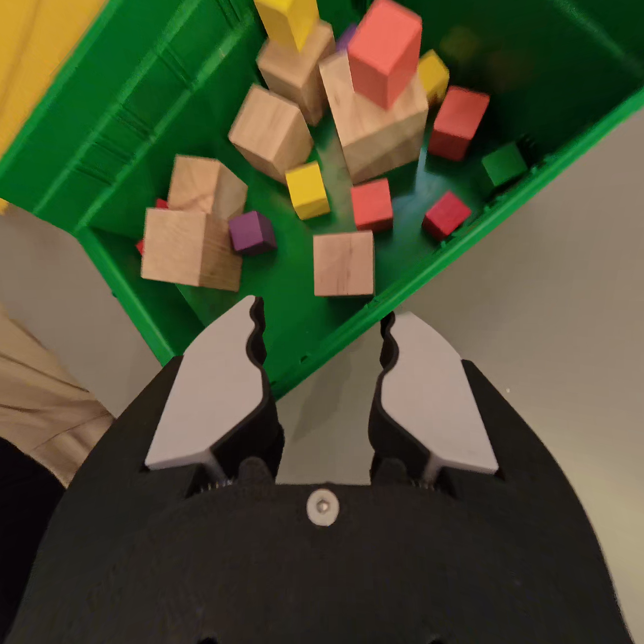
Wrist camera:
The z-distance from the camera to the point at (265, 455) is 22.9 cm.
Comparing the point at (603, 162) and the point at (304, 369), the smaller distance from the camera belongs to the point at (304, 369).
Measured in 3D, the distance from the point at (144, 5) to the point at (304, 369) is 21.2 cm.
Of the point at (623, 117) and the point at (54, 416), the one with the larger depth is the point at (54, 416).
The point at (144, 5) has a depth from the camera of 14.5 cm.
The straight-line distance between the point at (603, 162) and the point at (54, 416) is 59.3 cm.
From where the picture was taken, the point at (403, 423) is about 6.9 cm away.
